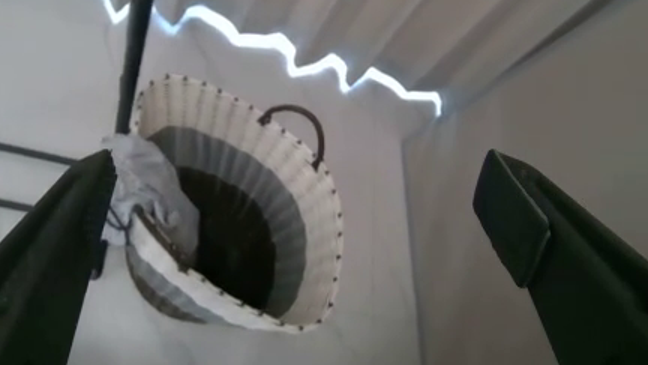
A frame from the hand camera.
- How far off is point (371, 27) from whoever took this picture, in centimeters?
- 150.9 centimeters
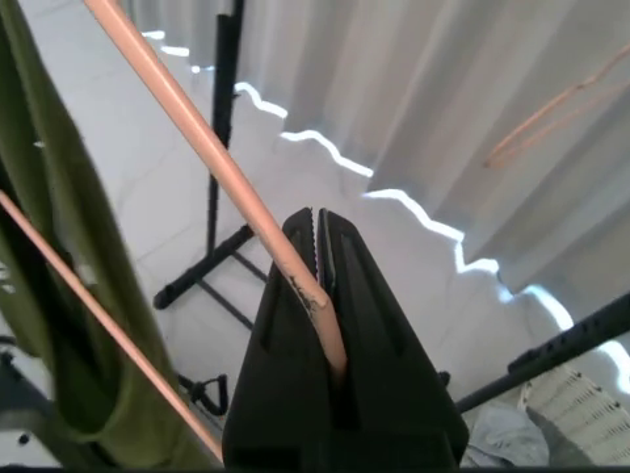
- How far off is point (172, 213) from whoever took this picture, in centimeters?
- 134.9 centimeters
